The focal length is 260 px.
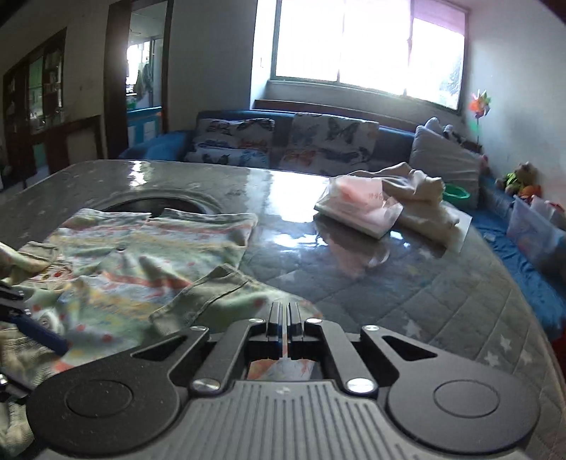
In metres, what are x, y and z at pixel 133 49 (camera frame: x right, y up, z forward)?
(-2.414, 3.153, 2.808)

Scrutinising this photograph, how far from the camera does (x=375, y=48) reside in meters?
2.02

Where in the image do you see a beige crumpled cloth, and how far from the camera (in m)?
(417, 198), 0.446 m

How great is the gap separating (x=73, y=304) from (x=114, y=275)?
6.5 centimetres

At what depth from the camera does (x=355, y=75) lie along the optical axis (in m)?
2.23

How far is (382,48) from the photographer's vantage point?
6.562 ft

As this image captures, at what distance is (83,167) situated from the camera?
641mm

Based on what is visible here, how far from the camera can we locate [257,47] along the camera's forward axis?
1.74 meters

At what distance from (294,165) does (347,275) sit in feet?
5.15

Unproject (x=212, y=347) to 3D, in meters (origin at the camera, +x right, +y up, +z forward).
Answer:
(-0.026, -0.037, 0.087)

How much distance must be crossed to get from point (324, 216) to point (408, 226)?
14.6cm

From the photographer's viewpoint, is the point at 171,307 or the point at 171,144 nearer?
the point at 171,307

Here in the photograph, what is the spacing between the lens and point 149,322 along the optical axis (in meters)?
0.21

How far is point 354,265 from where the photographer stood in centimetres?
31.4

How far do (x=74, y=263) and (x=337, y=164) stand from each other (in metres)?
1.69

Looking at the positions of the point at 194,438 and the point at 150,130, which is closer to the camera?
the point at 194,438

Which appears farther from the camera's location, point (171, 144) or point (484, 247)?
point (171, 144)

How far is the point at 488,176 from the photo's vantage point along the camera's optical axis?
63.00 inches
